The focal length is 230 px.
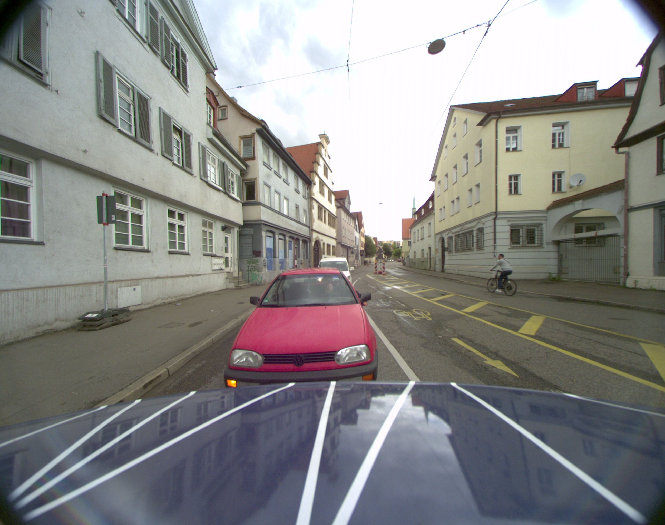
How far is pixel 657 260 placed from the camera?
9564 mm

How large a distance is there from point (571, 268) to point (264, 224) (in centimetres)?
1972

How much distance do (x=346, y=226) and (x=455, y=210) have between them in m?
20.5

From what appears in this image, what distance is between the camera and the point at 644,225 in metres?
9.95

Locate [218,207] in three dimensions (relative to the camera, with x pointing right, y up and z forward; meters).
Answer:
(-5.46, 2.74, 11.06)

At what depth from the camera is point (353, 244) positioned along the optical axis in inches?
1860

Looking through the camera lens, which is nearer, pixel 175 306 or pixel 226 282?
pixel 175 306

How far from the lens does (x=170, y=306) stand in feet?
26.2

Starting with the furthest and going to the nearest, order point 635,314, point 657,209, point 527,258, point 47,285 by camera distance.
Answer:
point 527,258 → point 657,209 → point 635,314 → point 47,285

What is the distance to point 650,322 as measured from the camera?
6.08m

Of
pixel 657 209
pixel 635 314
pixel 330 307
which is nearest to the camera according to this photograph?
pixel 330 307

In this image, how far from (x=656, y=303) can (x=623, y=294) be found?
2233 mm

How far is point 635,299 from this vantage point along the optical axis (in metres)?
8.60

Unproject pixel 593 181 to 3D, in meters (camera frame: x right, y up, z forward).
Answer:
(16.12, 5.20, 14.52)

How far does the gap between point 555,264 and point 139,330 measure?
2093cm

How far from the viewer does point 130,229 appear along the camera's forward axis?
6.76 metres

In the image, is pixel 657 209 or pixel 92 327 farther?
pixel 657 209

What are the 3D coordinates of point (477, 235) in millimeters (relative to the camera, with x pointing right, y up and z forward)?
(10863, 2227, 17706)

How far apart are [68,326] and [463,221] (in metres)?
22.8

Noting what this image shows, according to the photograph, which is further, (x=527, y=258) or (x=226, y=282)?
(x=527, y=258)

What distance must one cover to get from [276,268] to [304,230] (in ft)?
23.2

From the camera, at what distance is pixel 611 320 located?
6.21 meters

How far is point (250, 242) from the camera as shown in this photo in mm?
14383
